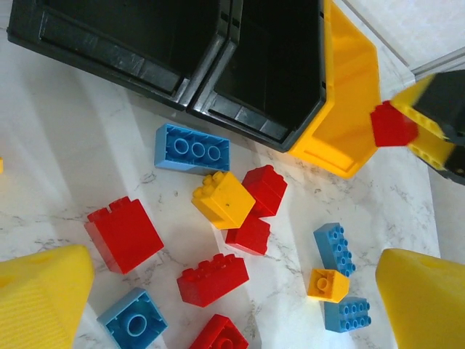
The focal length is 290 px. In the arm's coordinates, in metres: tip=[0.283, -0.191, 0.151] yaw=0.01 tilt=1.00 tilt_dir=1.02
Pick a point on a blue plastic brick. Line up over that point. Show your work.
Blue plastic brick: pixel (184, 149)
Spot straight below the gripper: (122, 256)
Gap right in the picture ≈ 0.045 m
Gap up in the picture ≈ 0.087 m
Picture right, in the arm's axes = (cos(yaw), sin(yaw)) = (cos(0.01), sin(0.01)) = (1.000, 0.010)
Picture up, in the arm's axes = (-sin(yaw), cos(yaw)) = (-0.010, 1.000)
Move = gap right × picture right + gap up × picture up = 0.045 × (1.000, 0.010) + 0.087 × (-0.010, 1.000) = (0.044, 0.087) m
Goal = tip + move = (0.283, -0.191) + (0.044, 0.087) = (0.327, -0.104) m
Length of the move = √(0.044² + 0.087²) = 0.097 m
Lined up before moving (within 0.02 m)? 0.097 ≥ 0.02, so no
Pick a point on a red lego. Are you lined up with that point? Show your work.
Red lego: pixel (123, 234)
Spot straight below the gripper: (122, 256)
Gap right in the picture ≈ -0.001 m
Gap up in the picture ≈ 0.014 m
Picture right, in the arm's axes = (cos(yaw), sin(yaw)) = (cos(0.01), sin(0.01)) = (1.000, 0.010)
Picture up, in the arm's axes = (-sin(yaw), cos(yaw)) = (-0.010, 1.000)
Move = gap right × picture right + gap up × picture up = -0.001 × (1.000, 0.010) + 0.014 × (-0.010, 1.000) = (-0.001, 0.014) m
Goal = tip + move = (0.283, -0.191) + (-0.001, 0.014) = (0.282, -0.177) m
Length of the move = √((-0.001)² + 0.014²) = 0.014 m
Lined up (within 0.02 m)? 0.014 < 0.02, so yes
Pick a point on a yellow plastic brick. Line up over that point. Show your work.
Yellow plastic brick: pixel (223, 200)
Spot straight below the gripper: (122, 256)
Gap right in the picture ≈ 0.076 m
Gap up in the picture ≈ 0.045 m
Picture right, in the arm's axes = (cos(yaw), sin(yaw)) = (cos(0.01), sin(0.01)) = (1.000, 0.010)
Picture up, in the arm's axes = (-sin(yaw), cos(yaw)) = (-0.010, 1.000)
Move = gap right × picture right + gap up × picture up = 0.076 × (1.000, 0.010) + 0.045 × (-0.010, 1.000) = (0.076, 0.046) m
Goal = tip + move = (0.283, -0.191) + (0.076, 0.046) = (0.359, -0.145) m
Length of the move = √(0.076² + 0.046²) = 0.089 m
Lined up before moving (within 0.02 m)? 0.089 ≥ 0.02, so no
